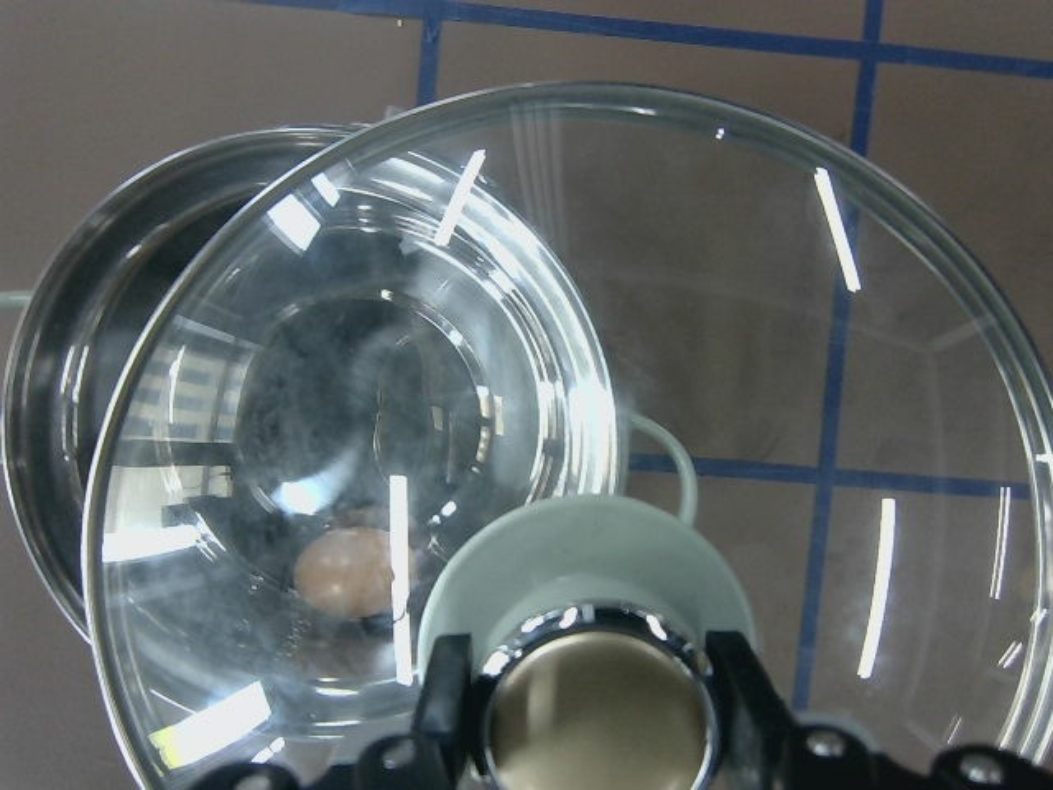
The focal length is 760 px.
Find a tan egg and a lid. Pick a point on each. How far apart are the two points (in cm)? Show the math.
Tan egg: pixel (341, 575), depth: about 28.1 cm
Lid: pixel (371, 371), depth: about 27.7 cm
Difference across the image: about 7.6 cm
Depth difference = 28.1 - 27.7 = 0.4 cm
Total distance = sqrt(difference across the image^2 + depth difference^2) = sqrt(7.6^2 + 0.4^2) = 7.6 cm
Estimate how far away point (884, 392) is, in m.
0.43
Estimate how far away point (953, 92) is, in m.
0.42
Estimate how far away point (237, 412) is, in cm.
23.9
